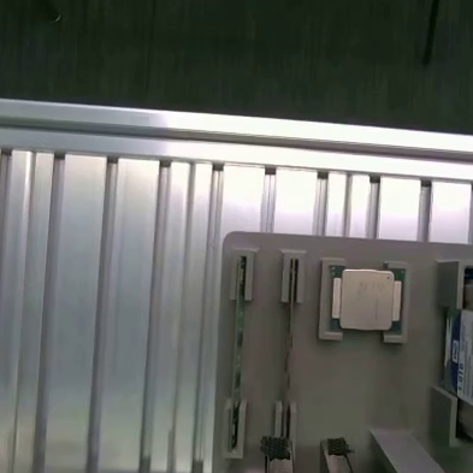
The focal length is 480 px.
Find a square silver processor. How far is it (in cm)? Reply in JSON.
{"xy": [365, 288], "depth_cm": 33.9}
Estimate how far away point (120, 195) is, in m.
0.355
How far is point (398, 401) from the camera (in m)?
0.353
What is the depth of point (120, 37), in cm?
118.5
